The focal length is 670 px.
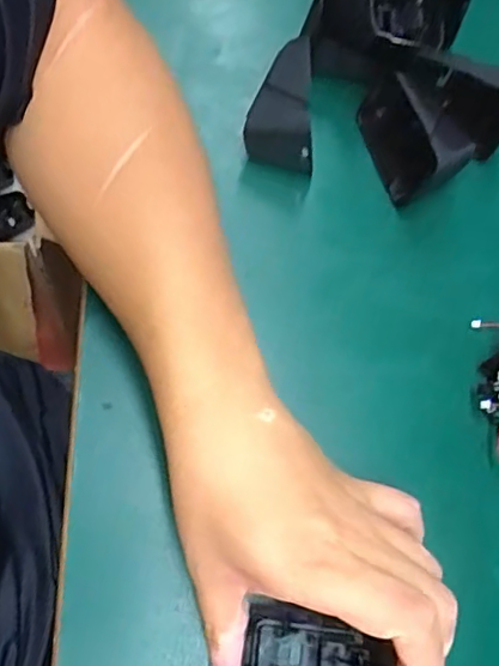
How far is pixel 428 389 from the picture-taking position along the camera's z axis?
380mm

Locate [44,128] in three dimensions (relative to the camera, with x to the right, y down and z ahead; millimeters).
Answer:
(-103, -100, 336)

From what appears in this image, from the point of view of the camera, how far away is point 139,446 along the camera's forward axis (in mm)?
351

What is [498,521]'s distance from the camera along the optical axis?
360 mm

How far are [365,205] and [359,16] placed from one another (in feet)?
0.331

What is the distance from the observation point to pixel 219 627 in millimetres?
305

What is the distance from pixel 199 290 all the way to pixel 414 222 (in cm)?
16.2

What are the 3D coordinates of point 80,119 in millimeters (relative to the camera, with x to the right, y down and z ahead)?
(-85, -103, 334)

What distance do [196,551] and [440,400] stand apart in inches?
6.36

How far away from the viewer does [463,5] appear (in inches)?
16.90

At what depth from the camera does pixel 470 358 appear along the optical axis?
1.268 ft

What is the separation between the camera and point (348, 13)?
0.392m

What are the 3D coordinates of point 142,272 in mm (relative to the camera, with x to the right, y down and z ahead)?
(-52, -27, 321)

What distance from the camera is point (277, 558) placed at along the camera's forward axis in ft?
0.907

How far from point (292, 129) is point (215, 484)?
0.217 meters

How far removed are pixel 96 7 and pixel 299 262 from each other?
16.9 centimetres

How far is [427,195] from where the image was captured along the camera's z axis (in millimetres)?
426
